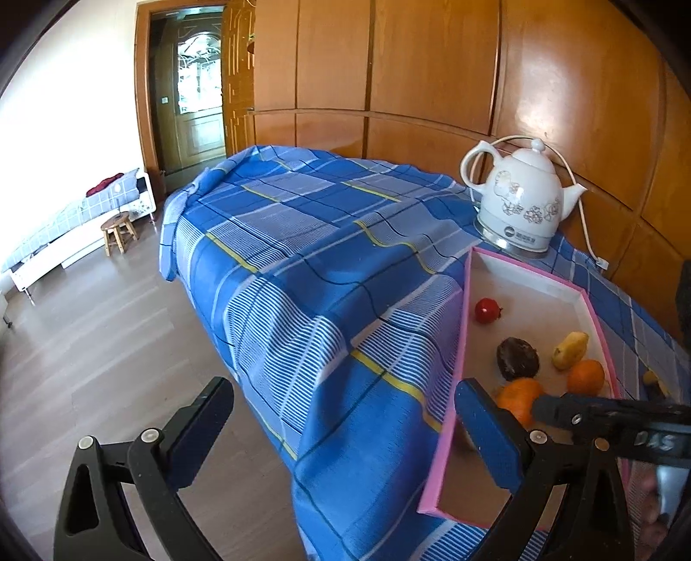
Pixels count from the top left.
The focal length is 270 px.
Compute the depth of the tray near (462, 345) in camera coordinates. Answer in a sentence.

From the viewpoint of this photo, the tray near (462, 345) is 0.184 meters away.

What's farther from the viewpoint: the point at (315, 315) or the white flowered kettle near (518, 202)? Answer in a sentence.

Ranking the point at (315, 315) and the white flowered kettle near (518, 202) by depth, the farther comes out as the white flowered kettle near (518, 202).

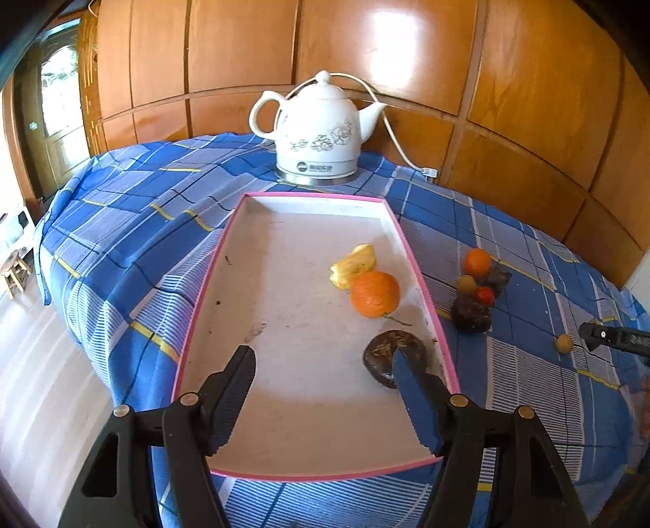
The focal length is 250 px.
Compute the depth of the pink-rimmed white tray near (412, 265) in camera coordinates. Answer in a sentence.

From the viewpoint of this photo, the pink-rimmed white tray near (412, 265) is 0.224 meters away.

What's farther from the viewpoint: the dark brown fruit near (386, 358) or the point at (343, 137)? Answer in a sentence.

Ranking the dark brown fruit near (386, 358) and the point at (343, 137) by depth, the farther comes out as the point at (343, 137).

